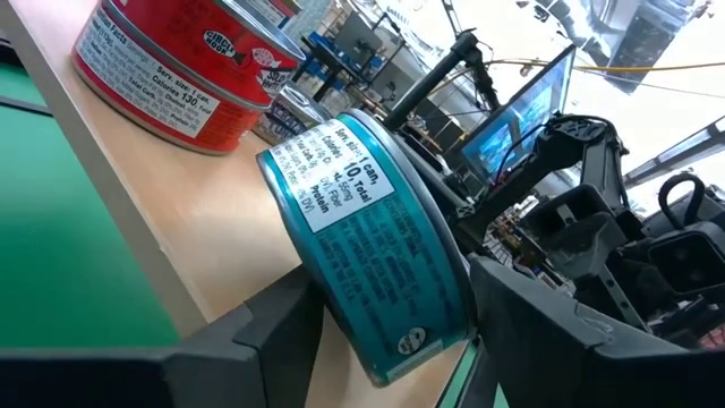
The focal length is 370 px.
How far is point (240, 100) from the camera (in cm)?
16.8
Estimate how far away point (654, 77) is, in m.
3.13
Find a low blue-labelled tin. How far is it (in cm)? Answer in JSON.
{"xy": [368, 231], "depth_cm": 8.9}
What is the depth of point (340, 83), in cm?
485.9
